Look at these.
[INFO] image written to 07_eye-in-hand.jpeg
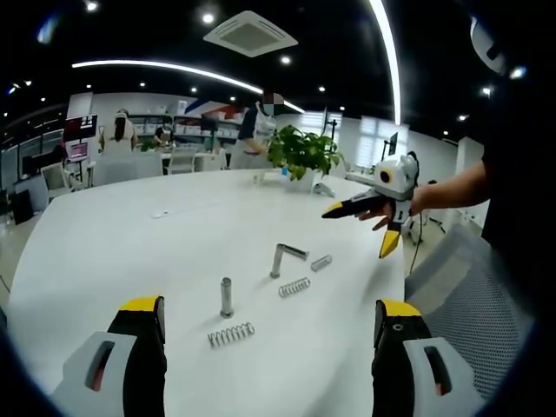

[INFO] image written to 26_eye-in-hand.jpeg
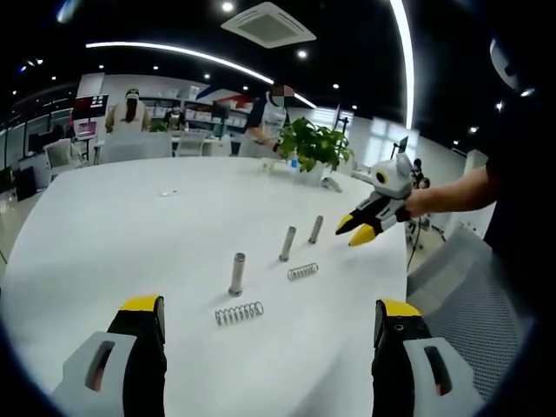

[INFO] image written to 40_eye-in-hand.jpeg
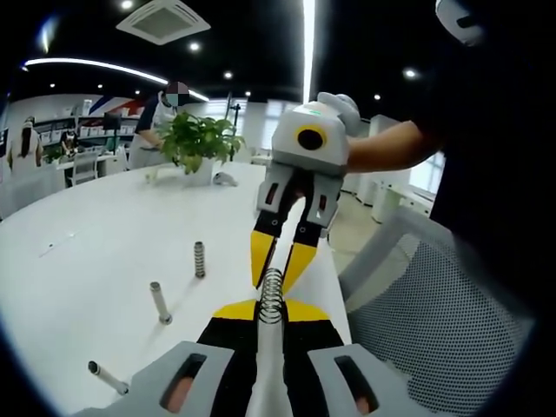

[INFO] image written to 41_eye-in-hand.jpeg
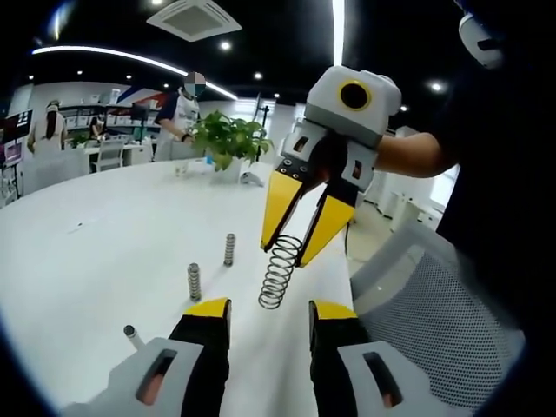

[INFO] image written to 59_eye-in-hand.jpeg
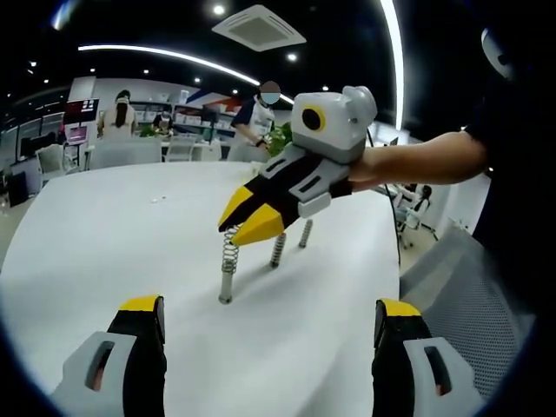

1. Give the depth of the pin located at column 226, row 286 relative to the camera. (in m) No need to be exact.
0.2 meters
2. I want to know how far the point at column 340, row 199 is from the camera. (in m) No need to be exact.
0.9 meters
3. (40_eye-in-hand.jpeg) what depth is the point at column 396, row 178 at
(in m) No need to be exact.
3.6 meters
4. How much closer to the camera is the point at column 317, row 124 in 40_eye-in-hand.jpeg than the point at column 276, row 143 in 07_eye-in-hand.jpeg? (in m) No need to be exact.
0.7 meters
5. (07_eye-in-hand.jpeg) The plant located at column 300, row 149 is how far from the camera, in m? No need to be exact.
0.8 meters
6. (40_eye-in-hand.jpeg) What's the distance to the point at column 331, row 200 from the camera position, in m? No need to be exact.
0.2 meters
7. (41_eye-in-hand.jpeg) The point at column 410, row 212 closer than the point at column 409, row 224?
no
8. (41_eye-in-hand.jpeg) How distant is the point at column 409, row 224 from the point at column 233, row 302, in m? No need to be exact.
0.3 meters
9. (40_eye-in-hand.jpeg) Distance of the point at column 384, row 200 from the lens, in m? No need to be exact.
3.1 meters
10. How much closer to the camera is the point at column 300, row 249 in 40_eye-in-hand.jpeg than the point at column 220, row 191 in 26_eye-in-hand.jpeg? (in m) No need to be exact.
0.4 meters
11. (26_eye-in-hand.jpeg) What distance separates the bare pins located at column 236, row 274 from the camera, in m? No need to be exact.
0.2 meters
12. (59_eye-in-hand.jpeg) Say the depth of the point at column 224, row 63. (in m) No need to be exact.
3.1 meters
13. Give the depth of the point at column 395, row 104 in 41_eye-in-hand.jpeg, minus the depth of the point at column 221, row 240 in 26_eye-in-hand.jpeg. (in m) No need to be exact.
-0.2 meters
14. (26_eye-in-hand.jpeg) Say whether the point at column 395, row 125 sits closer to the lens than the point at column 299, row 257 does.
no
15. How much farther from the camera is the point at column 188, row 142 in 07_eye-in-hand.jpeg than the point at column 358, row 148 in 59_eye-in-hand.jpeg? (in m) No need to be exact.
4.0 meters
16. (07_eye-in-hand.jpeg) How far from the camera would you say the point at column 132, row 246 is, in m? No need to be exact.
0.3 meters
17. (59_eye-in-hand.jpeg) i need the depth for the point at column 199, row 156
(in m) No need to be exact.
2.8 meters
